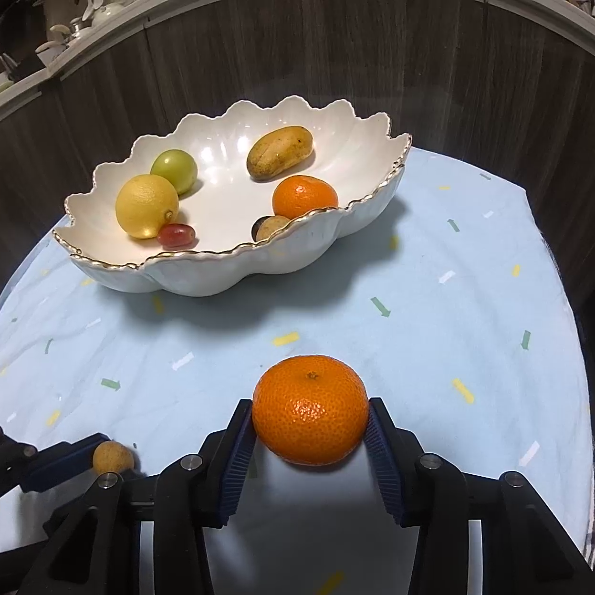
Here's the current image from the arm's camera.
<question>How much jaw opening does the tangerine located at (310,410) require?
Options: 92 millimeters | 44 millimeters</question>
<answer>44 millimeters</answer>
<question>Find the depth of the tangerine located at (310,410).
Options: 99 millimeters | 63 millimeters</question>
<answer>99 millimeters</answer>
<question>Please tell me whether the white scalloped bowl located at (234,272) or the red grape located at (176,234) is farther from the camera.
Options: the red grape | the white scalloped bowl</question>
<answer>the red grape</answer>
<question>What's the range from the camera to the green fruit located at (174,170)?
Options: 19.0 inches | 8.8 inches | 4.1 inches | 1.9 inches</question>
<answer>8.8 inches</answer>
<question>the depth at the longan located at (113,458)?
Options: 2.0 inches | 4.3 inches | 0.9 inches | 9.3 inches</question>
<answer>4.3 inches</answer>
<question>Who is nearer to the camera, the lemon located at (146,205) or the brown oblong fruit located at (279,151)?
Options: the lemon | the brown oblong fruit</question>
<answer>the lemon</answer>
